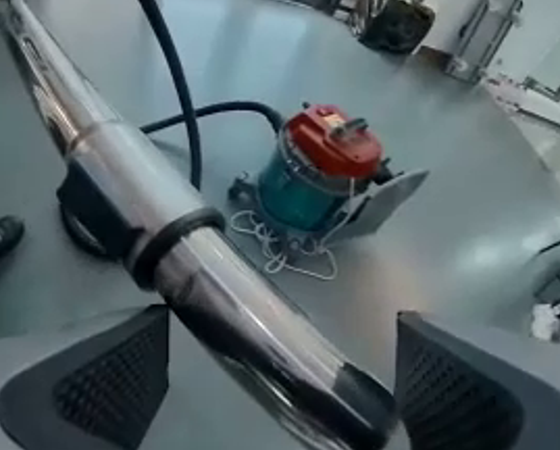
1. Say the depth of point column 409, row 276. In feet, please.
4.2 feet.
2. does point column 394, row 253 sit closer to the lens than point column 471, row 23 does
Yes.
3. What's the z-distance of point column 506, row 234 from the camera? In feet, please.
5.8 feet.
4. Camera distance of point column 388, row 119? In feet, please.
6.3 feet.
